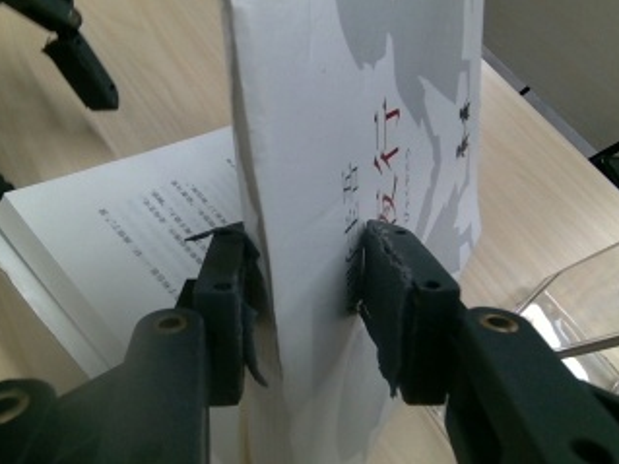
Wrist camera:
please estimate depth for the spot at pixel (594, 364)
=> 29.1 cm
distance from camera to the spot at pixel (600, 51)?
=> 120.0 cm
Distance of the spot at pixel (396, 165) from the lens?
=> 13.5 cm
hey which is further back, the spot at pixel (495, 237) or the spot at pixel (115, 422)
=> the spot at pixel (495, 237)
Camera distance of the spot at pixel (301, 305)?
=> 9.0 cm
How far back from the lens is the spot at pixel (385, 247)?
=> 9.3 cm
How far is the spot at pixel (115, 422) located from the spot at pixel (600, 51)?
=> 149.4 cm
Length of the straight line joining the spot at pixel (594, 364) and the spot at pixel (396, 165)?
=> 24.7 cm
